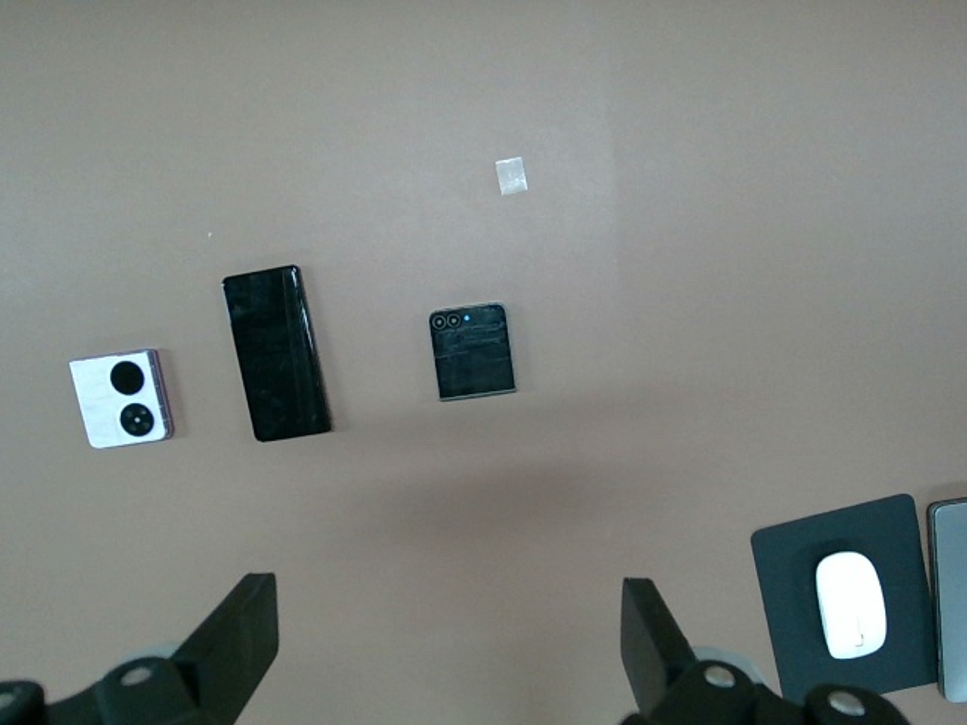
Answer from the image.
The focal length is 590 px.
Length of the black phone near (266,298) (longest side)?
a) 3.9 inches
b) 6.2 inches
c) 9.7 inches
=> b
